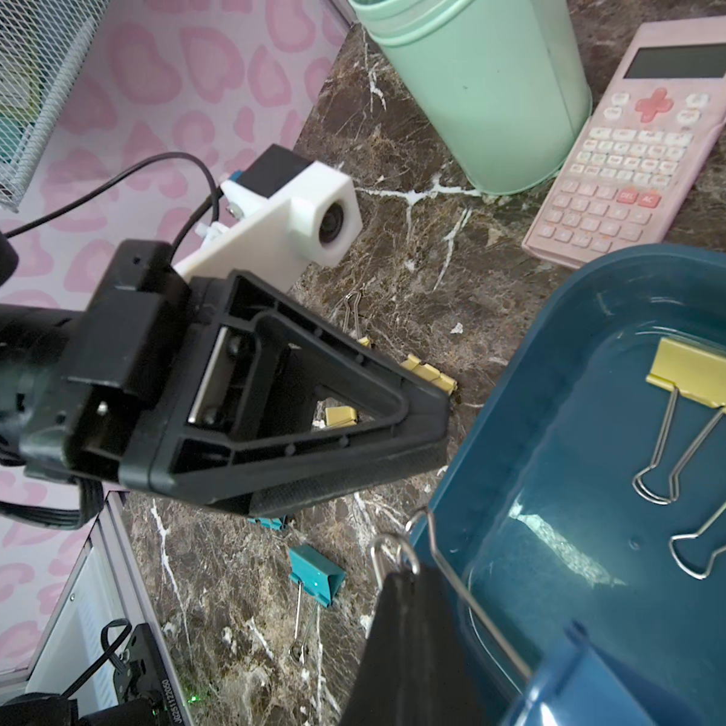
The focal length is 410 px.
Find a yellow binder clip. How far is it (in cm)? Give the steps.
Location: (725, 382)
Edge pixels: (672, 502), (721, 352)
Size in the image = sqrt((721 - 672)^2 + (502 - 352)^2) = 158 px
True size: about 7.6 cm
Distance = focal length * true size / size in the image = 410 * 7.6 / 158 = 19.7 cm
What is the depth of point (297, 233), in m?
0.165
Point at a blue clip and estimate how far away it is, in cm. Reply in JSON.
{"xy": [318, 576], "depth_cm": 32.1}
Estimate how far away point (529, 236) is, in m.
0.289
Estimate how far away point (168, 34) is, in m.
0.465
